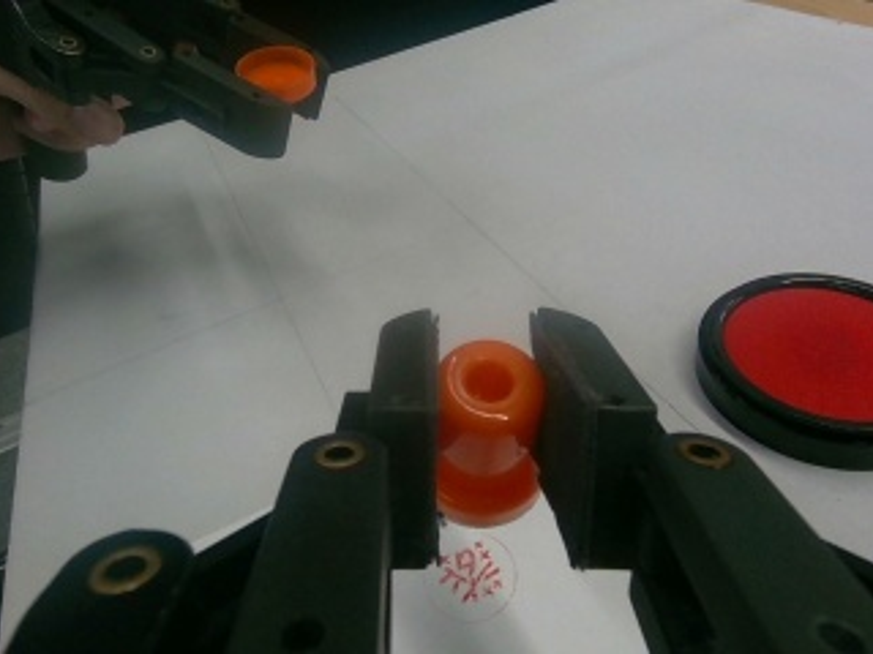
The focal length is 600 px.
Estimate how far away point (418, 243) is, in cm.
26.7
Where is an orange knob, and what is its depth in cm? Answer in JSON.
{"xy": [492, 388], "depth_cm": 8.6}
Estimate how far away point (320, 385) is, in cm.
21.2
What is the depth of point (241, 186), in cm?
33.5
